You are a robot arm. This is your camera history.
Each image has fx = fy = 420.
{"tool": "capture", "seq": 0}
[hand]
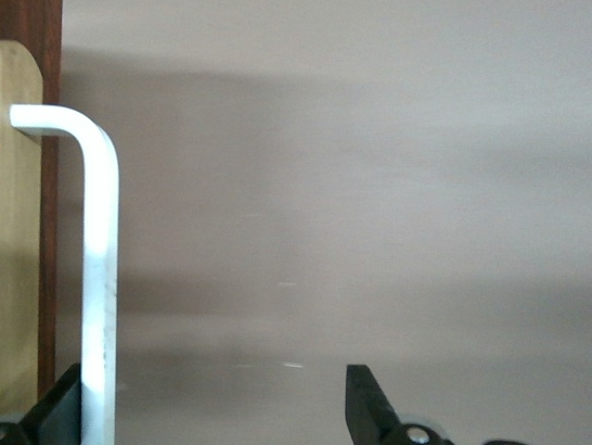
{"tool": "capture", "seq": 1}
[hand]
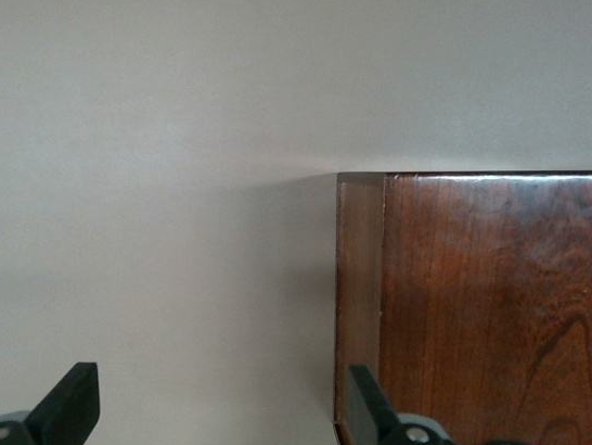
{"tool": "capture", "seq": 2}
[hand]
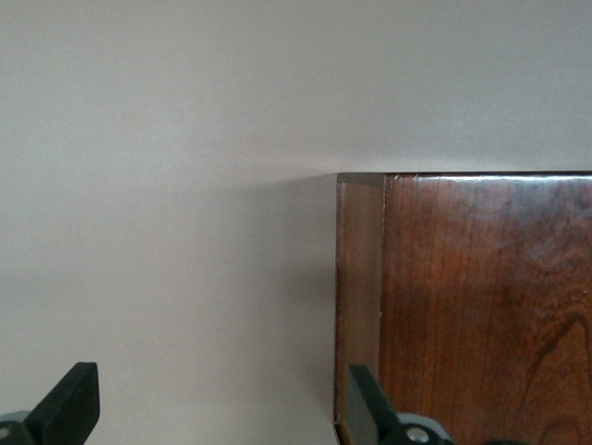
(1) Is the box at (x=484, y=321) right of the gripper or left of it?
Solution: Easy: right.
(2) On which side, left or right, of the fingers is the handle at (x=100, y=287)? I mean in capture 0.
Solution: Left, no doubt.
